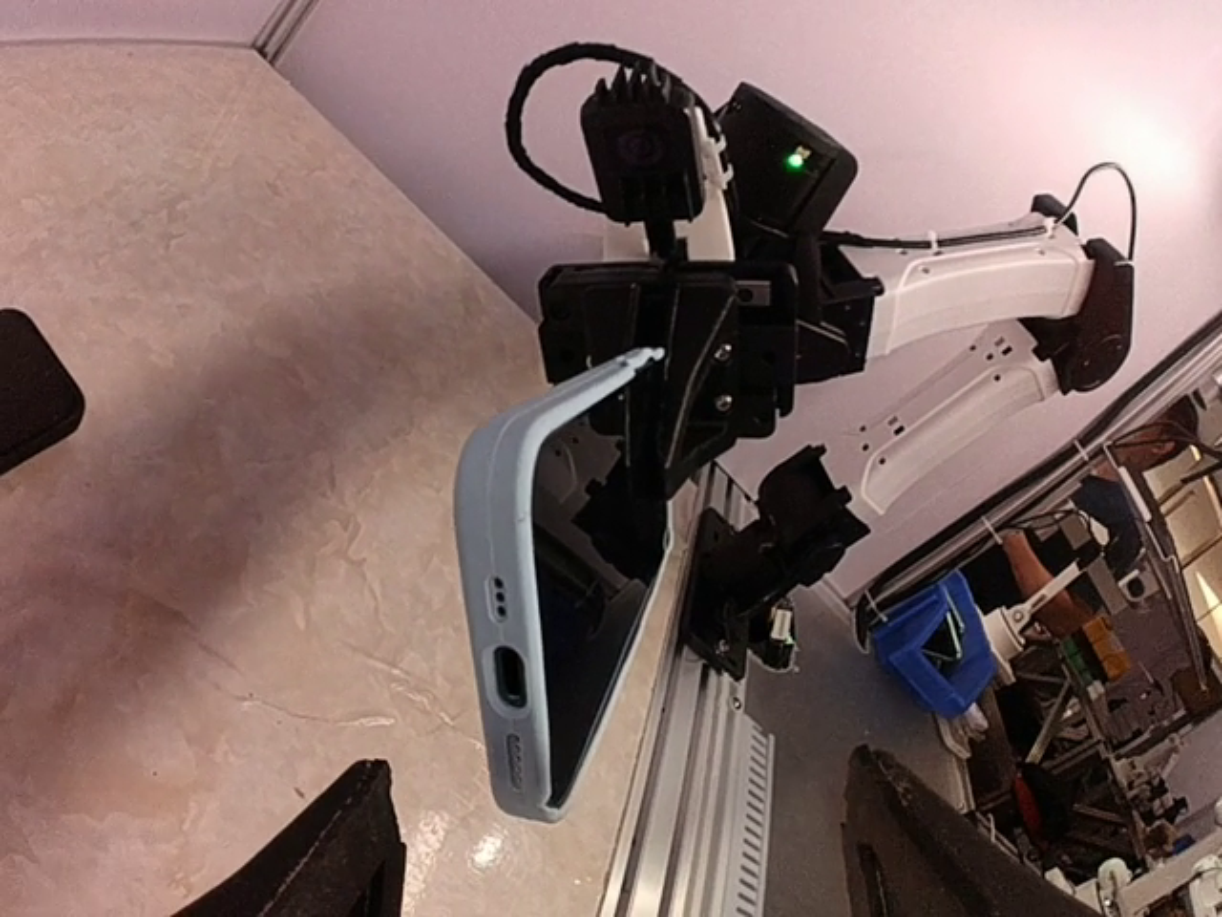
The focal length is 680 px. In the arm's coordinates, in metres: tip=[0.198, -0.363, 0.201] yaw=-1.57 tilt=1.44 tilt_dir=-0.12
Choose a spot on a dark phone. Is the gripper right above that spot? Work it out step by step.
Dark phone: at (41, 392)
Going straight down, the gripper lands at: (550, 825)
Offset right in the picture ≈ -0.182 m
Offset up in the picture ≈ 0.154 m
Picture right, in the arm's axes = (cos(yaw), sin(yaw)) = (cos(-1.57), sin(-1.57)) = (0.001, -1.000)
Picture up, in the arm's axes = (-sin(yaw), cos(yaw)) = (1.000, 0.001)
Move = offset right × picture right + offset up × picture up = -0.182 × (0.001, -1.000) + 0.154 × (1.000, 0.001) = (0.154, 0.182) m
Target = tip + move = (0.198, -0.363) + (0.154, 0.182) = (0.352, -0.181) m
Length of the move = √(0.154² + 0.182²) = 0.238 m
Lined up (within 0.02 m)? 0.238 ≥ 0.02, so no
